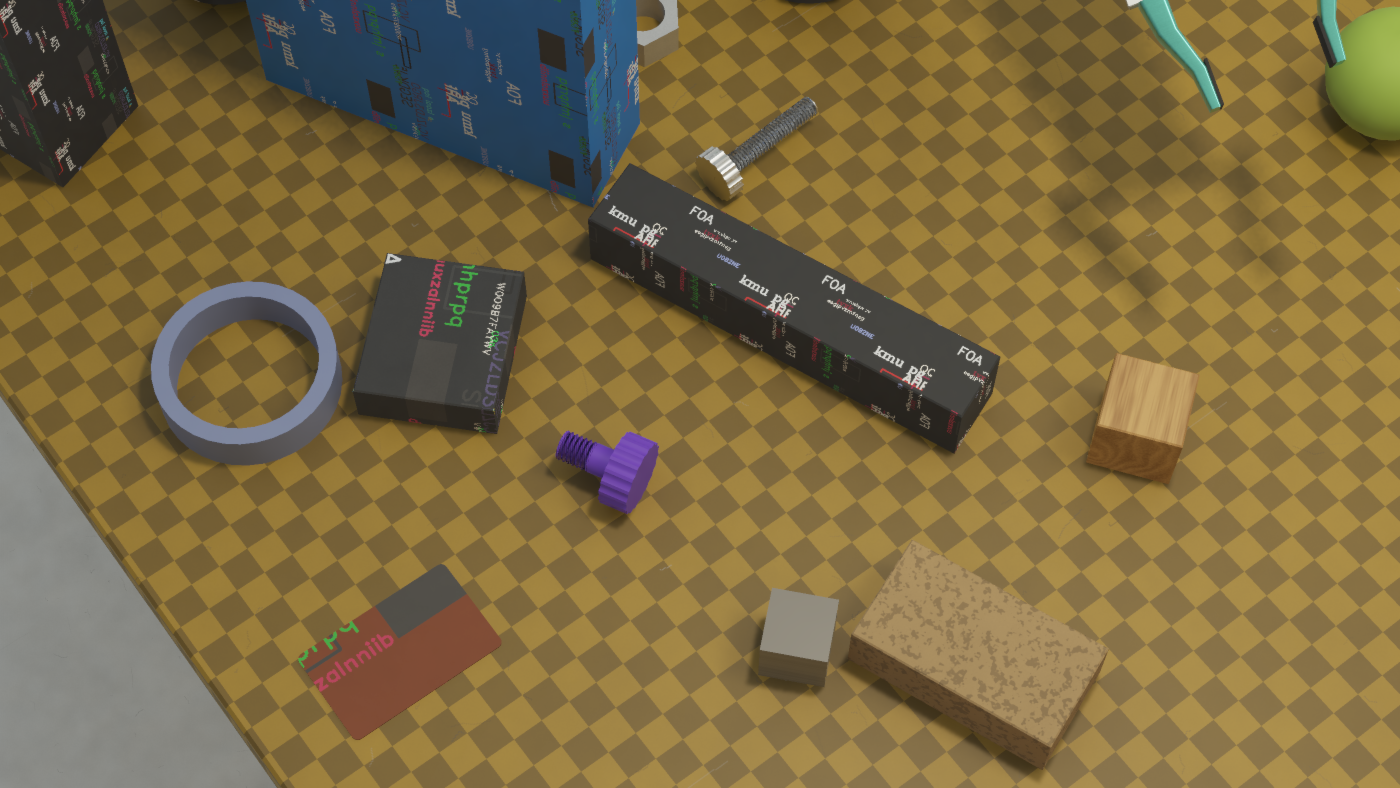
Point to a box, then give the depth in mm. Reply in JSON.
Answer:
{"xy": [793, 307], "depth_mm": 1290}

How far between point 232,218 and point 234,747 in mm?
630

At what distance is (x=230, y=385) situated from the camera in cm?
131.5

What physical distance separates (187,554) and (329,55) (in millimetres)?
276

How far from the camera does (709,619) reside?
4.121 ft

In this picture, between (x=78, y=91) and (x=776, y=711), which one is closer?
(x=776, y=711)

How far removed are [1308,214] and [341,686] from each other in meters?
0.567

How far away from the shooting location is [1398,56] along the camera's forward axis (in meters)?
1.336

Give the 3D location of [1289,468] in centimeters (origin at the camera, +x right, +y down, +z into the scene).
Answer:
(29.9, 3.8, 129.5)

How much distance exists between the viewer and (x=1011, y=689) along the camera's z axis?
120.4 cm

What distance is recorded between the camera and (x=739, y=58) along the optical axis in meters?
1.411

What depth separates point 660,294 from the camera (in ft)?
4.389

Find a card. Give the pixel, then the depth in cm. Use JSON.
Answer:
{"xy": [399, 651], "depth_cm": 124.7}

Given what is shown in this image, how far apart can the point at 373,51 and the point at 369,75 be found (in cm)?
2.6

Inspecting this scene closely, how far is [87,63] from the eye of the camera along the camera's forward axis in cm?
132.7

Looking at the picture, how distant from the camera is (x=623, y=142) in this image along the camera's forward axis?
1373 mm

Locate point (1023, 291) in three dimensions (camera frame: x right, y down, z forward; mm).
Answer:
(170, -54, 1343)

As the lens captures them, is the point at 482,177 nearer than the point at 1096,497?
No
